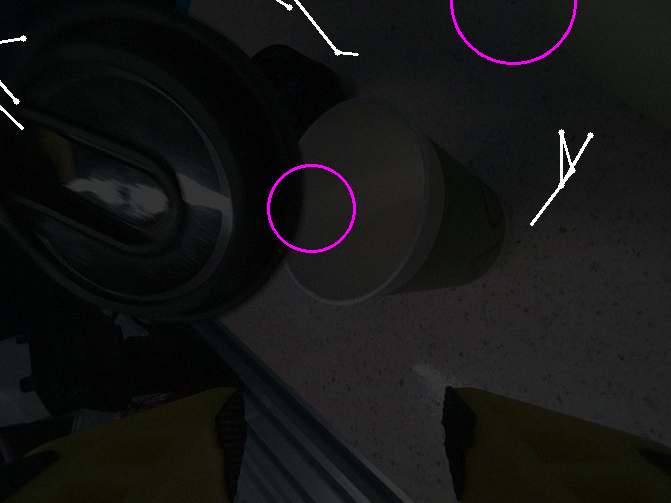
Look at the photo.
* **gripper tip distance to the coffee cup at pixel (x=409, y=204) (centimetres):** 18.7
